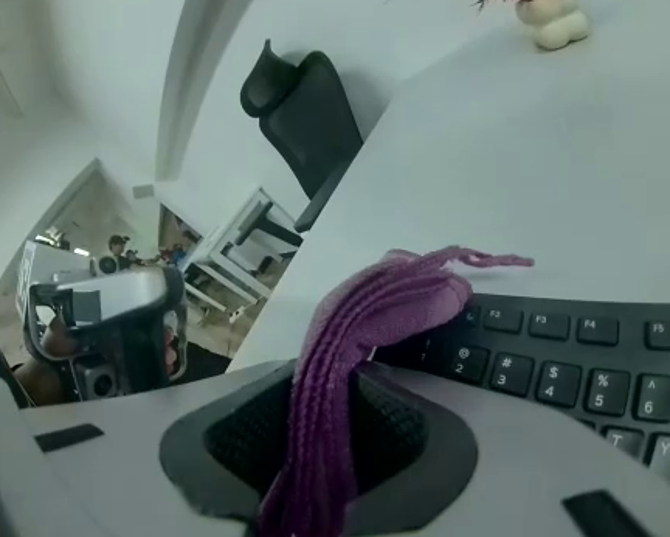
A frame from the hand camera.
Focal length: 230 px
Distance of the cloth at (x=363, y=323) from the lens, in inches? Roughly 4.0 inches.
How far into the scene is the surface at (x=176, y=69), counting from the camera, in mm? Roughly 712 millimeters.
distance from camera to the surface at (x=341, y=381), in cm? Roughly 9.5 centimeters.
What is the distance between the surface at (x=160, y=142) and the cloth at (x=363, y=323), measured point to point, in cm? Roughly 184.4 centimeters.
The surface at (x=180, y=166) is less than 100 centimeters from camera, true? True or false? False.
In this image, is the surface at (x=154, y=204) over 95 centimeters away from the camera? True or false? True.
